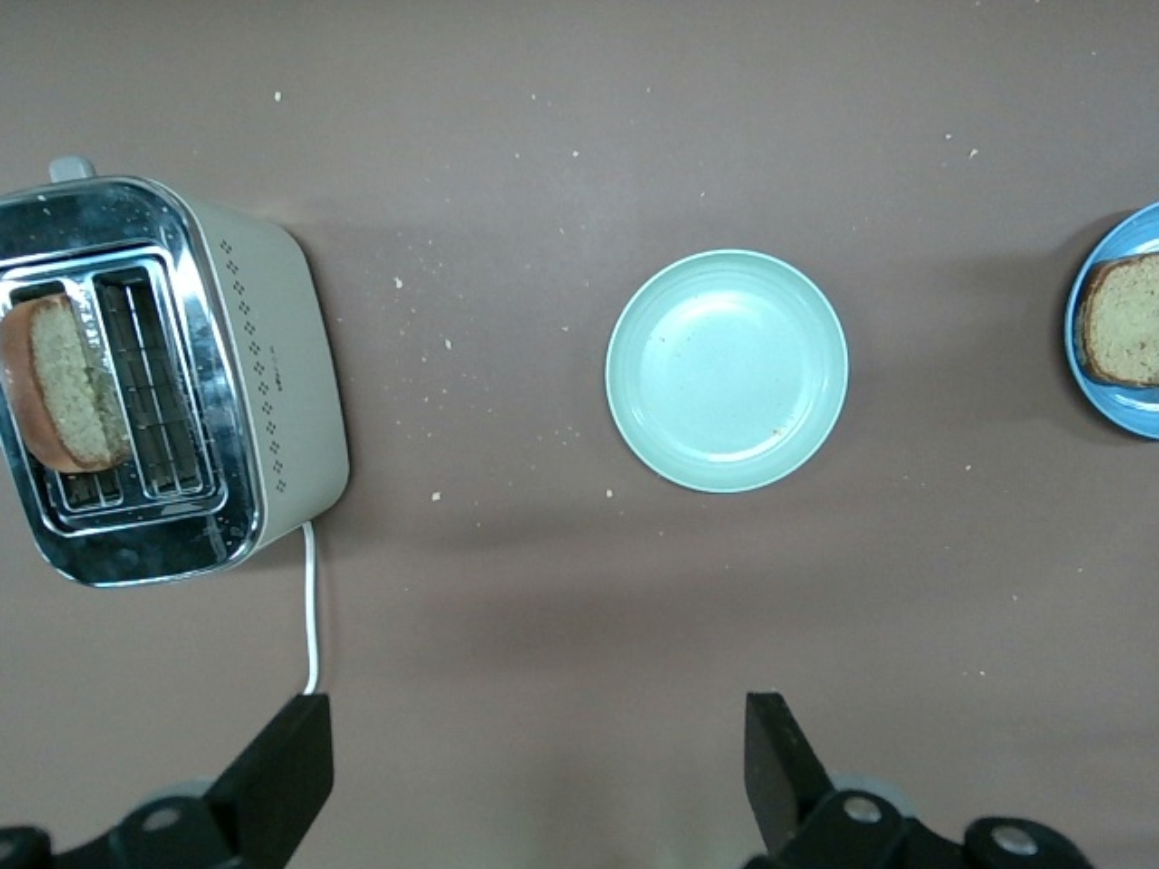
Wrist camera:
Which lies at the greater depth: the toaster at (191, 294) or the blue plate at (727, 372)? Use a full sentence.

Seen from the camera, of the toaster at (191, 294) and the blue plate at (727, 372) the further one is the blue plate.

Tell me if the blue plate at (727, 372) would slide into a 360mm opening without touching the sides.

Yes

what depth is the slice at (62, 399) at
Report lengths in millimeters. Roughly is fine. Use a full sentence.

The camera's distance to the slice at (62, 399) comes out to 391mm.

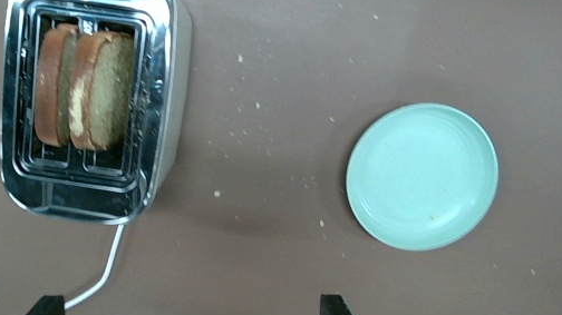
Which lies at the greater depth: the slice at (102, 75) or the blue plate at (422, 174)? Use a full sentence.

Seen from the camera, of the slice at (102, 75) and the blue plate at (422, 174) the further one is the blue plate.

